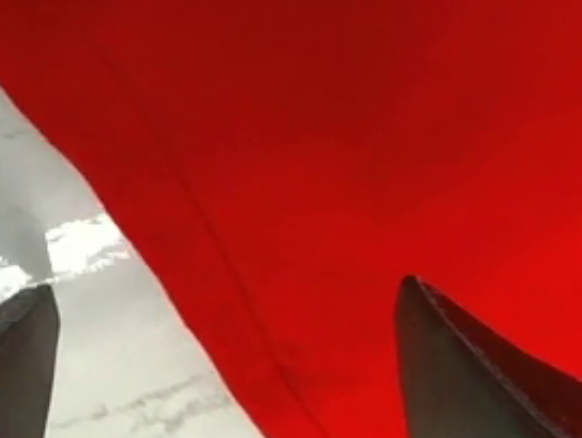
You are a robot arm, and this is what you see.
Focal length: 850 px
<question>How far does the spot at pixel <259, 93> lie from the point of view of this shot? Round it. Answer in a sentence.</question>
<answer>The spot at pixel <259, 93> has a depth from the camera of 0.14 m.</answer>
<question>What's the camera depth reading for the spot at pixel <305, 374>? Round it. Answer in a sentence.</question>
<answer>Relative to the camera, the spot at pixel <305, 374> sits at a depth of 0.19 m.</answer>
<question>If I drew a straight line from the spot at pixel <371, 272> to the spot at pixel <145, 80>, how long would it be? Round it. Answer in a sentence.</question>
<answer>The straight-line distance between the spot at pixel <371, 272> and the spot at pixel <145, 80> is 0.07 m.</answer>
<question>The spot at pixel <145, 80> is how far from the camera? Round it. Answer in a sentence.</question>
<answer>The spot at pixel <145, 80> has a depth from the camera of 0.13 m.</answer>
<question>Tell me the distance from the viewpoint to the spot at pixel <106, 372>. Round it. Answer in a sentence.</question>
<answer>The distance from the camera to the spot at pixel <106, 372> is 0.17 m.</answer>
<question>whats closer to the camera the spot at pixel <141, 434> or the spot at pixel <197, 134>
Answer in a sentence.</question>
<answer>Weighing the spot at pixel <141, 434> against the spot at pixel <197, 134> for camera distance, the nearer is the spot at pixel <197, 134>.</answer>
<question>How far off is the spot at pixel <371, 272> from whoever took this picture? Round it. Answer in a sentence.</question>
<answer>The camera depth at the spot at pixel <371, 272> is 0.18 m.</answer>
